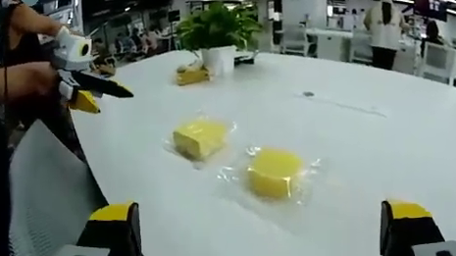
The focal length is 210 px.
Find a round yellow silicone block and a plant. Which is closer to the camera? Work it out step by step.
Round yellow silicone block: pixel (274, 171), depth ≈ 28.4 cm
Plant: pixel (217, 26), depth ≈ 75.4 cm
Comparison: 28.4 < 75.4
Answer: round yellow silicone block
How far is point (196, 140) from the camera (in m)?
0.361
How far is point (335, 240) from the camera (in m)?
0.209
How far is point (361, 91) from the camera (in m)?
0.654
